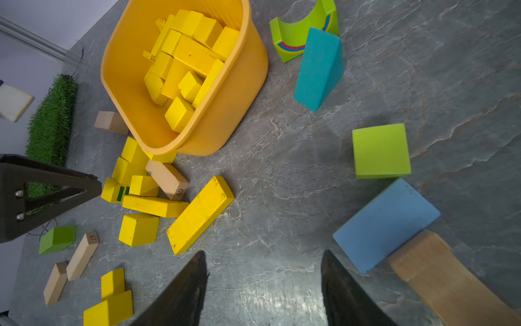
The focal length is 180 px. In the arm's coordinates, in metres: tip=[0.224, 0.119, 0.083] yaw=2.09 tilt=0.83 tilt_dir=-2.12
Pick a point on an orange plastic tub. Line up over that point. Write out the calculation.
Orange plastic tub: at (239, 107)
Spot straight below the gripper: (301, 241)
Gap right in the image ≈ -0.051 m
Gap up in the image ≈ 0.118 m
Image right, in the arm's axes = (cos(yaw), sin(yaw)) = (cos(2.09), sin(2.09)) = (-0.496, 0.868)
Image up, in the arm's axes = (-sin(yaw), cos(yaw)) = (-0.868, -0.496)
Move = gap right × image right + gap up × image up = -0.051 × (-0.496, 0.868) + 0.118 × (-0.868, -0.496) = (-0.077, -0.103) m
Goal = tip + move = (0.224, 0.119) + (-0.077, -0.103) = (0.147, 0.016) m
Distance to move = √((-0.077)² + (-0.103)²) = 0.129 m
Lined up to begin with (within 0.02 m)? 0.129 ≥ 0.02, so no
